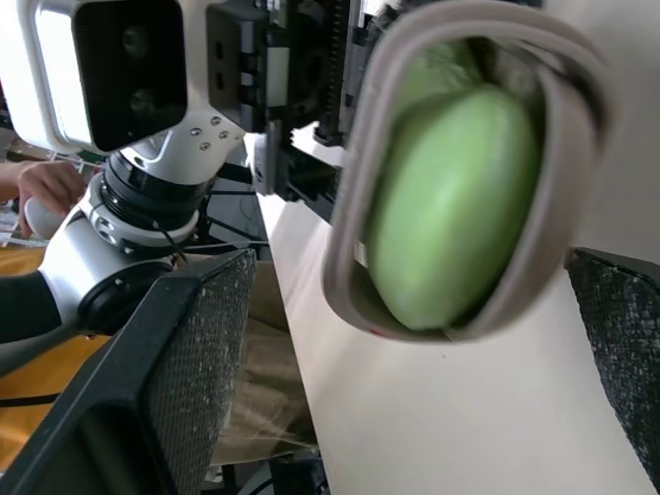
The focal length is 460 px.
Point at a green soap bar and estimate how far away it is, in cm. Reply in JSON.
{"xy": [461, 173], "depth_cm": 7.1}
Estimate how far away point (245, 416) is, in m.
0.78
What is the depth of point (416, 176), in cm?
7.6
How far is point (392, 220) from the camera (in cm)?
8.0
